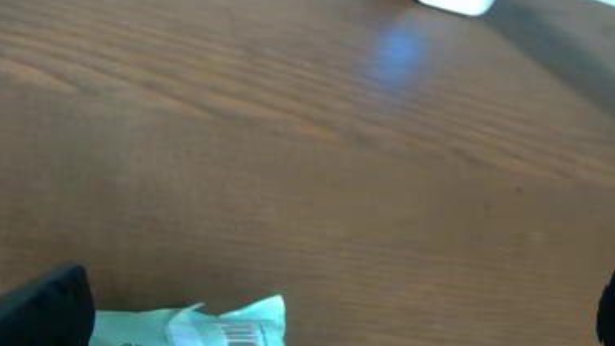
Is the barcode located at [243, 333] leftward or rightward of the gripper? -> The barcode located at [243, 333]? left.
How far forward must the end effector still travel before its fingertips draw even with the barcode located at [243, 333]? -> It's 7.7 centimetres.
